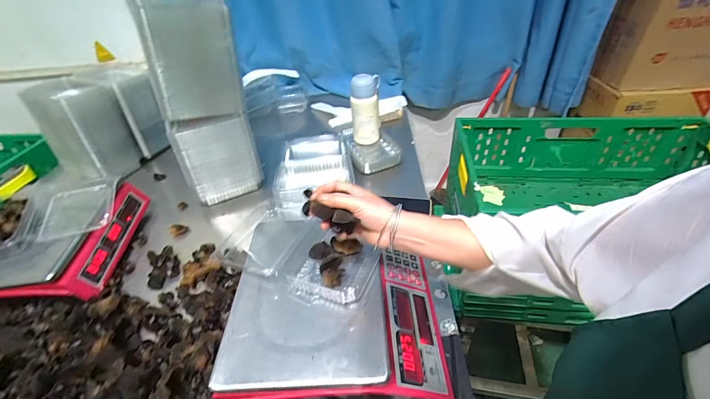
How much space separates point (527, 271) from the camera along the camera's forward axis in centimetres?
38.8

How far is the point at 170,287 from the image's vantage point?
0.663 metres

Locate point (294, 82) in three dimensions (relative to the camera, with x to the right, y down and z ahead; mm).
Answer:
(-252, -492, 1407)

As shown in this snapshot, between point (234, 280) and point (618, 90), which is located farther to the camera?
point (618, 90)

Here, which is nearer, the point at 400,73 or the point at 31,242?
the point at 31,242

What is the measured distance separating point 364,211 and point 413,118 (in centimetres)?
113.2

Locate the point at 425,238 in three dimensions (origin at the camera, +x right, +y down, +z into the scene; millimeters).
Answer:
(89, 49, 423)

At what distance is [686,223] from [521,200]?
0.742m

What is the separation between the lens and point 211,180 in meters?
0.814

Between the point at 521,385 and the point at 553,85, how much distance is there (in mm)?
1047

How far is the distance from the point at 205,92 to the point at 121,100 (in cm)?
42.6

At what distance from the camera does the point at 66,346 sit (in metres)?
0.514

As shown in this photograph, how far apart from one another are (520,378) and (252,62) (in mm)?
1565

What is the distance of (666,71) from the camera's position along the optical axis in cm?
106.2

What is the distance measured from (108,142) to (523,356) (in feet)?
5.031

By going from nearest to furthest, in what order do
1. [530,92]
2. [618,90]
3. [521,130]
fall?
[521,130] → [618,90] → [530,92]

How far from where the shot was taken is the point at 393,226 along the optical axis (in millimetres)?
425

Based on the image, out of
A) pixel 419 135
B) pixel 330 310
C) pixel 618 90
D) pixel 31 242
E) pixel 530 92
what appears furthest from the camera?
pixel 419 135

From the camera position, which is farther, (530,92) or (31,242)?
(530,92)

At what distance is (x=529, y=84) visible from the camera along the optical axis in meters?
1.254

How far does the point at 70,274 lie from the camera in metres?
0.602

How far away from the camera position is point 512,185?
0.978 meters

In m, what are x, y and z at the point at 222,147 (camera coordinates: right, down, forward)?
(-0.312, -0.121, 0.788)
